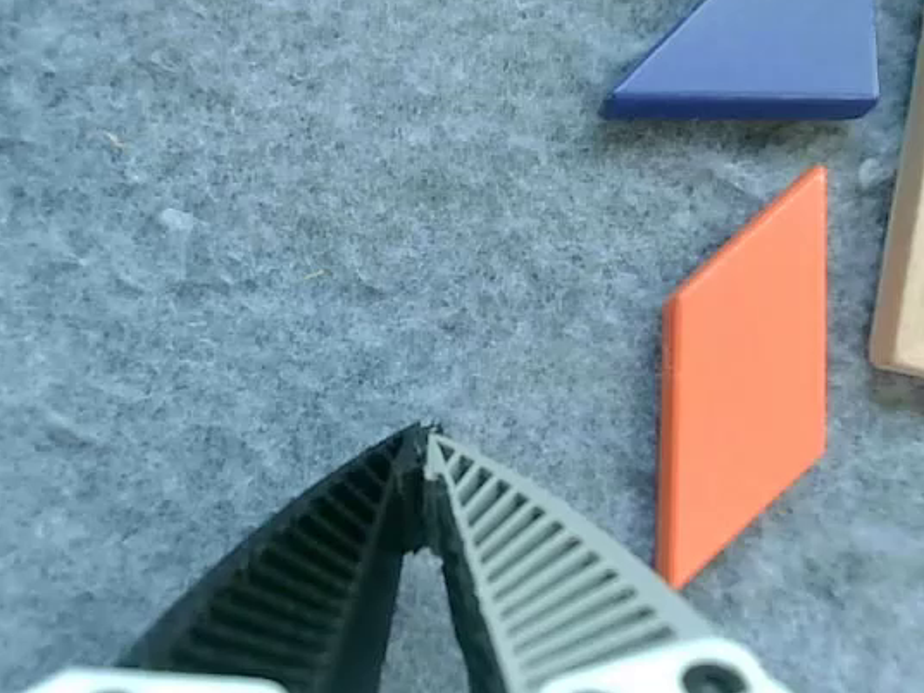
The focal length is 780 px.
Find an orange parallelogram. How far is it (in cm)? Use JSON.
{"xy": [742, 395], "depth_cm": 12.7}
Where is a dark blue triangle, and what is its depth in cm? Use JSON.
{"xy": [776, 45], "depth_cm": 13.1}
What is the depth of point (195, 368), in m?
0.135
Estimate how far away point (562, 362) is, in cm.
13.6
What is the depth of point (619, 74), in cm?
14.0
